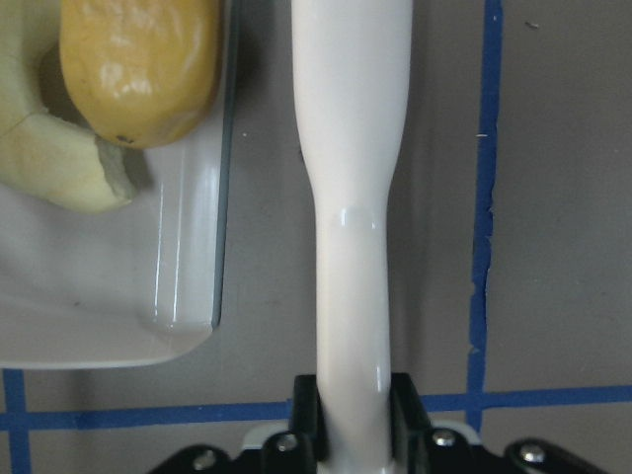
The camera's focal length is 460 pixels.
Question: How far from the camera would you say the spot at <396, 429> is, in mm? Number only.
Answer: 142

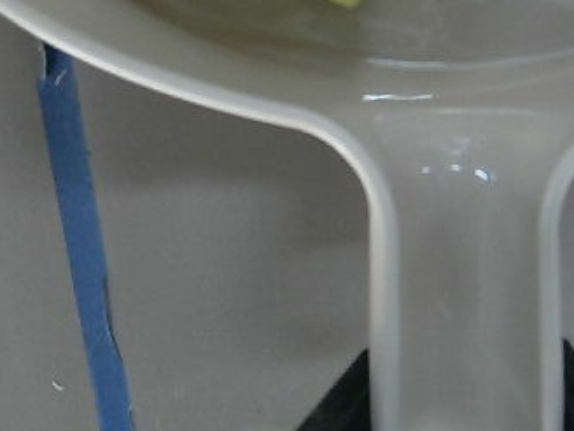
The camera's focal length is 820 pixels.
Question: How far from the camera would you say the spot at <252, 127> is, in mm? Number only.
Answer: 226

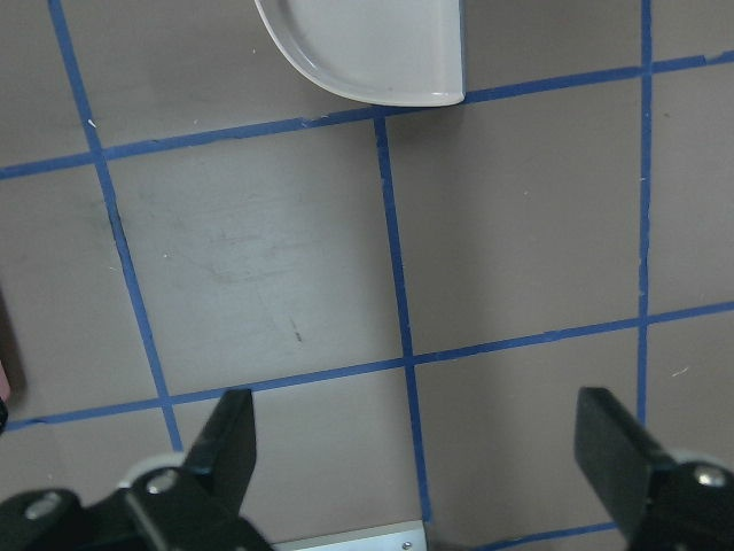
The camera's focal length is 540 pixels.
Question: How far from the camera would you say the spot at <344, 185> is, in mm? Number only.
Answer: 470

